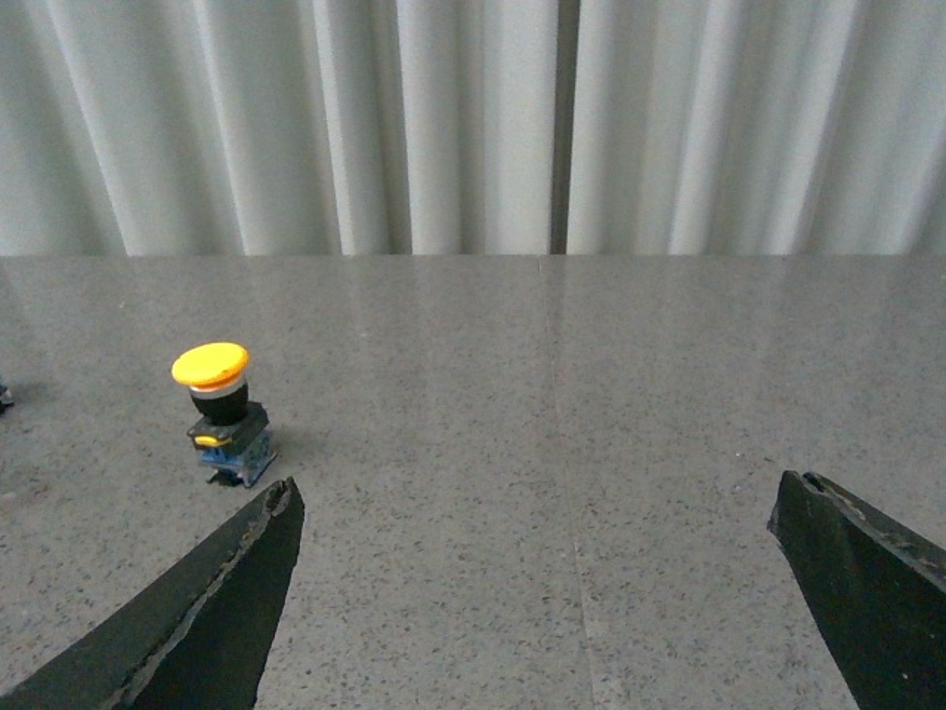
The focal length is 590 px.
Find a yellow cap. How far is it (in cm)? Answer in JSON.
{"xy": [212, 366], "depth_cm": 30.7}
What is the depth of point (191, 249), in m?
0.714
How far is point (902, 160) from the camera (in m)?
0.628
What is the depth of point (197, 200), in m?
0.695
